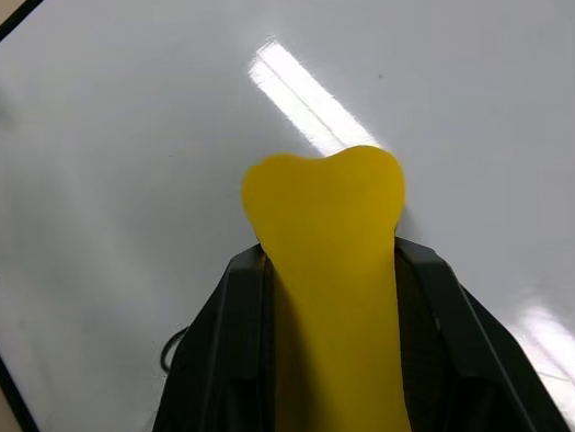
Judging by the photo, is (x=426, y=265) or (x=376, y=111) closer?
(x=426, y=265)

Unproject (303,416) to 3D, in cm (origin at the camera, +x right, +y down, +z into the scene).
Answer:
(0.3, 3.8, 8.2)

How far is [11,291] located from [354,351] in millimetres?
108

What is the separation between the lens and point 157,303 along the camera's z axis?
12.0 centimetres

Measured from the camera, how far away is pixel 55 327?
124 millimetres

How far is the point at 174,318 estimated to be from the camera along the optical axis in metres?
0.119

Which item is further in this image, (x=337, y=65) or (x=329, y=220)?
(x=337, y=65)

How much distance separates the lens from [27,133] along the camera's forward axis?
0.466ft

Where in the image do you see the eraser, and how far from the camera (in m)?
[324,273], 0.085 m

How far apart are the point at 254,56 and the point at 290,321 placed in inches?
3.32

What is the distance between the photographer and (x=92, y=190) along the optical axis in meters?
0.133

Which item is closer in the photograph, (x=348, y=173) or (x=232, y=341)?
(x=232, y=341)

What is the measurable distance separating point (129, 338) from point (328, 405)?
64mm

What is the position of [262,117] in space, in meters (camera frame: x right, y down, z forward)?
(-0.007, -0.029, 0.127)

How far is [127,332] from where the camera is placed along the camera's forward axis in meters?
0.119

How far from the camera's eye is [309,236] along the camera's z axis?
0.087 metres

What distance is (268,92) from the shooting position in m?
0.128

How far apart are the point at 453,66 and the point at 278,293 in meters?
0.078
